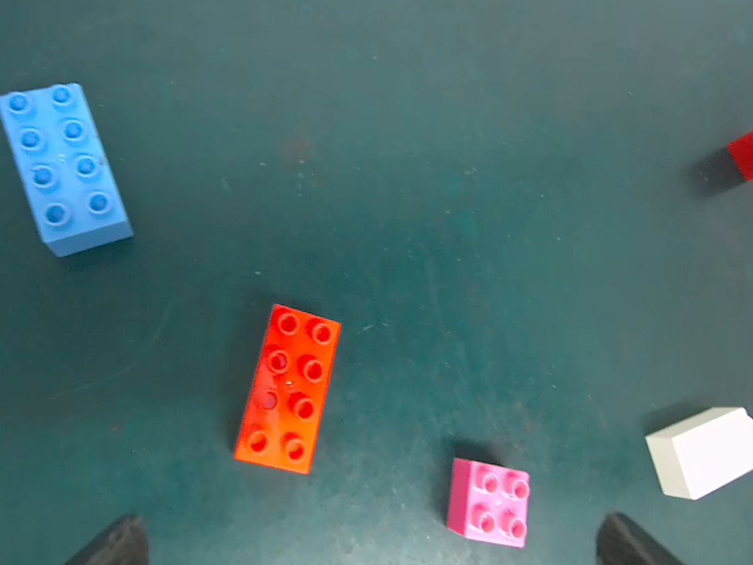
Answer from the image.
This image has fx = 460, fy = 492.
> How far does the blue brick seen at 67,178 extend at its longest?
approx. 2.7 inches
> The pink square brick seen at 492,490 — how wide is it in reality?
approx. 1.4 inches
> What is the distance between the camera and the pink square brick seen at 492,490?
approx. 8.2 inches
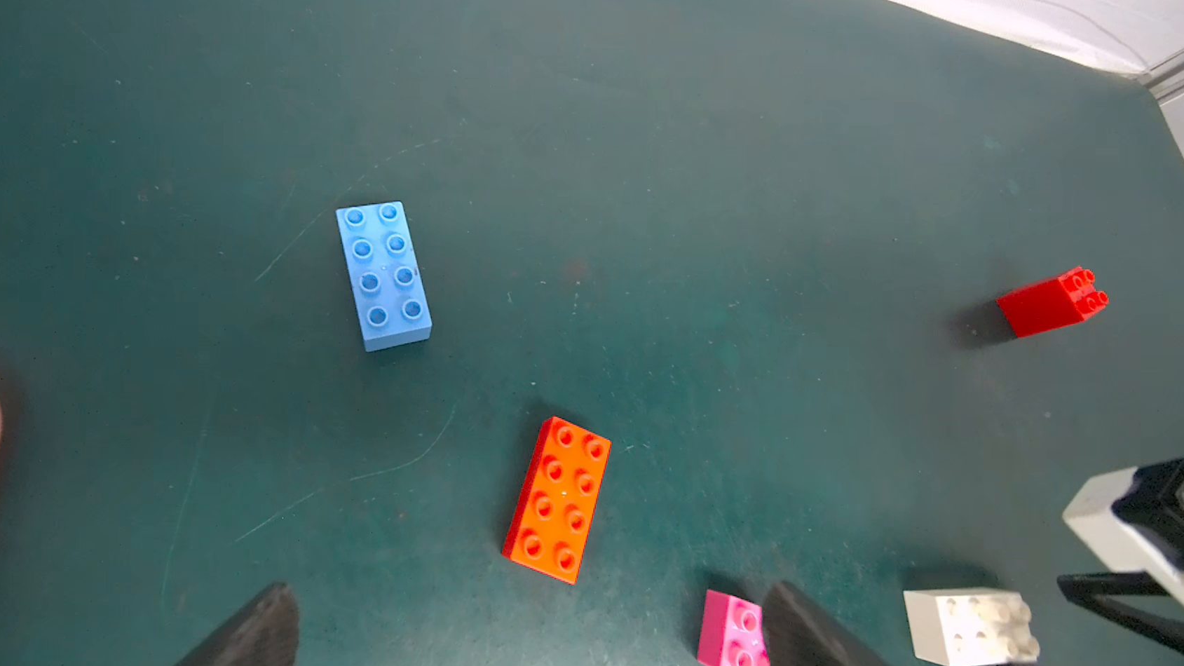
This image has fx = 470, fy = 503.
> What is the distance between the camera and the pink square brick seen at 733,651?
approx. 8.4 inches
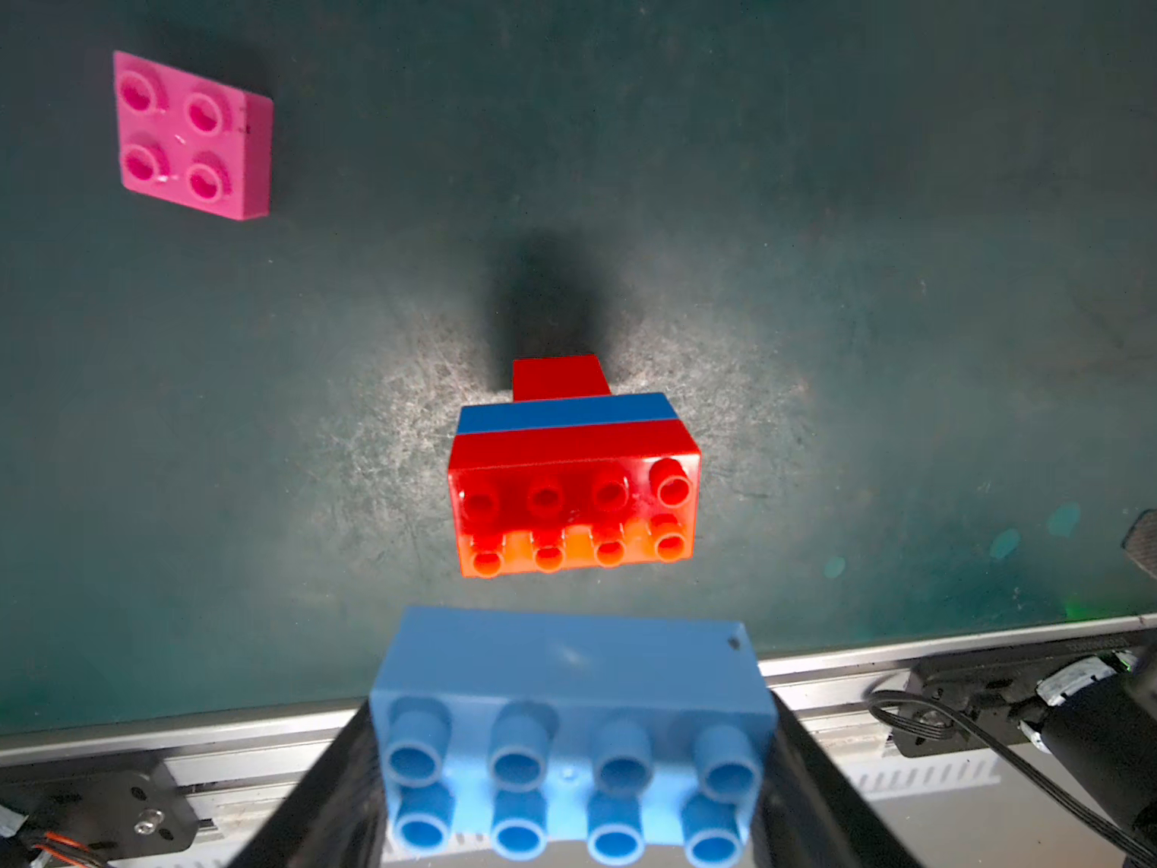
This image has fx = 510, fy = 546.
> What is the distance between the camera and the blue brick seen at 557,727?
approx. 2.8 inches
